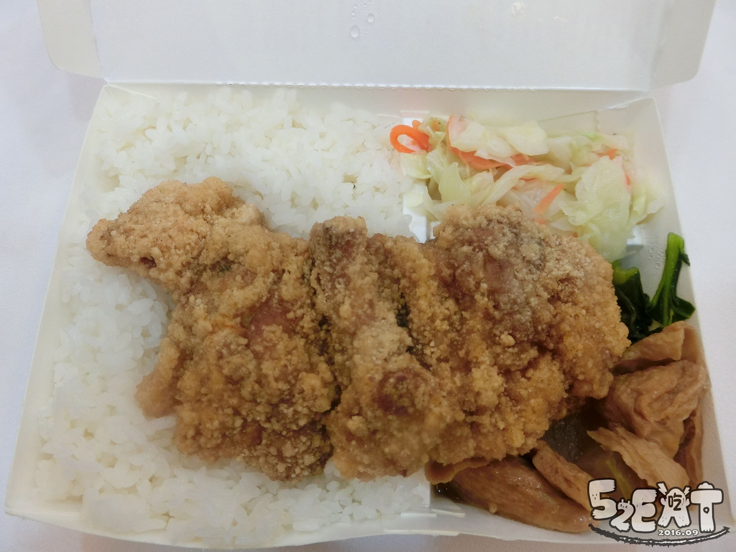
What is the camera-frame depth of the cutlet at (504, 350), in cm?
17.0
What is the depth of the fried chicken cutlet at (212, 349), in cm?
17.3
